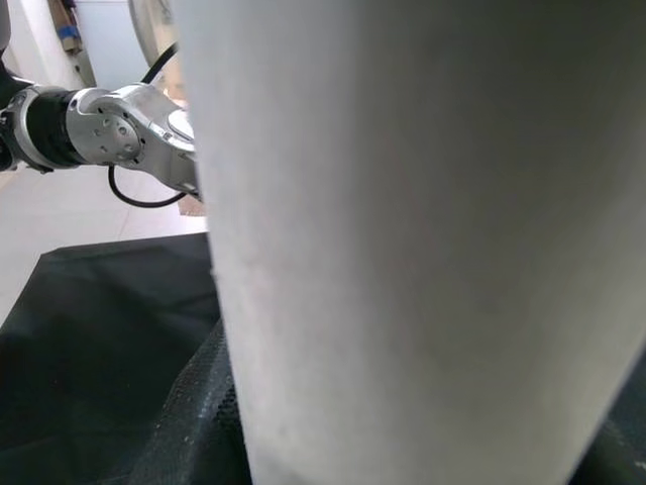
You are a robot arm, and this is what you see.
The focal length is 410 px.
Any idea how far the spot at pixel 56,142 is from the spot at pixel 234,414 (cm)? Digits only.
33.8
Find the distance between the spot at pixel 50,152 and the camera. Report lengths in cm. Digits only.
32.7
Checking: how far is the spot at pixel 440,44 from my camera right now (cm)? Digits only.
4.1
